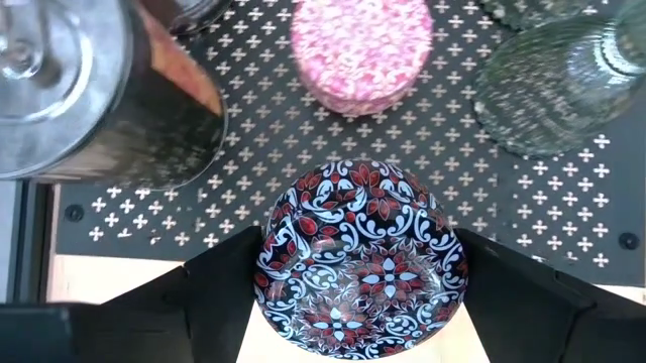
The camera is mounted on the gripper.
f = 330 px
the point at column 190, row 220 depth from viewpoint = 179 mm.
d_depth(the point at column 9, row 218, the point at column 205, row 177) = 121 mm.
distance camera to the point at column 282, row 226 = 89 mm.
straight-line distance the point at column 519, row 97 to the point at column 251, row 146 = 145 mm.
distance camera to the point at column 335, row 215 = 84 mm.
